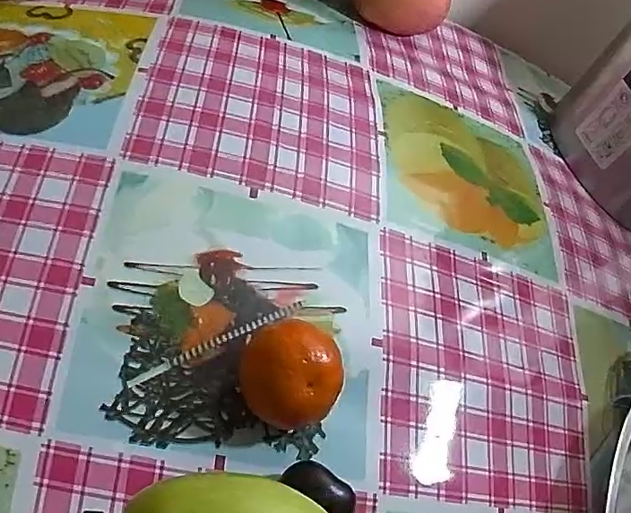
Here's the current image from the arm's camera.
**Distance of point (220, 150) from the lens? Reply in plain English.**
The camera's distance to point (220, 150) comes out to 253 millimeters.

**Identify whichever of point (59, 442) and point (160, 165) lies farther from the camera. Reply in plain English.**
Of the two, point (59, 442) and point (160, 165), the farther is point (160, 165).

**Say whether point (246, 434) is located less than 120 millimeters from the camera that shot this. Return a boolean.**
False

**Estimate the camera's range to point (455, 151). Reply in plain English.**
From the lens, point (455, 151) is about 321 millimeters away.

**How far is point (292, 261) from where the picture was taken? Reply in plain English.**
Point (292, 261) is at a depth of 235 millimeters.

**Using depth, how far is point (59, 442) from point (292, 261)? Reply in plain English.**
The segment joining point (59, 442) and point (292, 261) has a length of 120 millimeters.

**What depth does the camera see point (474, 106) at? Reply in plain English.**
Point (474, 106) has a depth from the camera of 364 millimeters.

